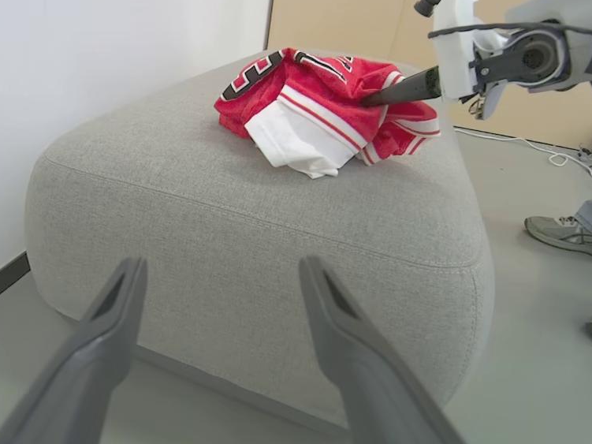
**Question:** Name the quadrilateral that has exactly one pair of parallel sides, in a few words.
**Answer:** A trapezoid (trapezium in British English)

**Question:** quick q: point (558, 176) farther from cam than point (168, 17)?
**Answer:** yes

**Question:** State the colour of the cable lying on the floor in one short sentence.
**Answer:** The cable on the floor is white.

**Question:** Less than 6.8 inches from the camera: is that where the sofa near (239, 217) is?
**Answer:** no

**Question:** Who's closer to the camera, the jersey near (310, 106) or point (544, 214)?
**Answer:** jersey near (310, 106)

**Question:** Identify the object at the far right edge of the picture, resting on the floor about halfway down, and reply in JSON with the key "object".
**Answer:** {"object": "shoe"}

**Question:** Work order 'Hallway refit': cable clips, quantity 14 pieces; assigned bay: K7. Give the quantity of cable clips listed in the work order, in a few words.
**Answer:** 14 pieces

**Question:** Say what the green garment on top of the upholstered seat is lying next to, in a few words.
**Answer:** The garment is red and white, not green; a robot gripper is touching it.

**Question:** So how far away from us is point (102, 139) in this picture, in inches? Leave out the unit.
**Answer:** 16.2

